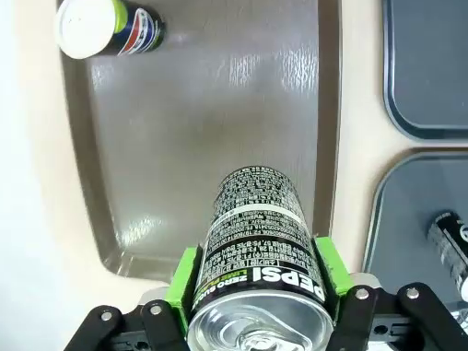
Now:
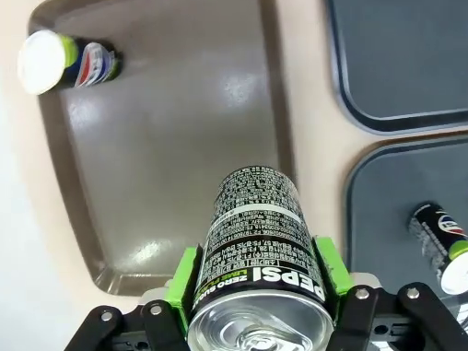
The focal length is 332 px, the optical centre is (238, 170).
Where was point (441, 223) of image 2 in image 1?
[463, 233]
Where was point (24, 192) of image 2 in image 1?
[32, 161]
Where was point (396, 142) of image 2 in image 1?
[429, 150]
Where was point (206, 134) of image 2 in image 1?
[245, 119]
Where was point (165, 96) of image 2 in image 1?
[206, 75]
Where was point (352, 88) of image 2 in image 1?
[396, 92]
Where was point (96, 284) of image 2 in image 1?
[104, 265]
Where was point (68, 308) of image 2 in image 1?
[67, 285]
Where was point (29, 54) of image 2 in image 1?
[72, 13]
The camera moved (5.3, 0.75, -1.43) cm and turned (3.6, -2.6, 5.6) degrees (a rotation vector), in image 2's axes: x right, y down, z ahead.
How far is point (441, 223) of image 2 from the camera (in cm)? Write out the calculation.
Match in image 1: (463, 233)
Lens distortion: too large to triangulate
Depth ≈ 30.9 cm
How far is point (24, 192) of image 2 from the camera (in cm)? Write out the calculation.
Match in image 1: (32, 161)
Lens distortion: too large to triangulate
Depth ≈ 41.7 cm
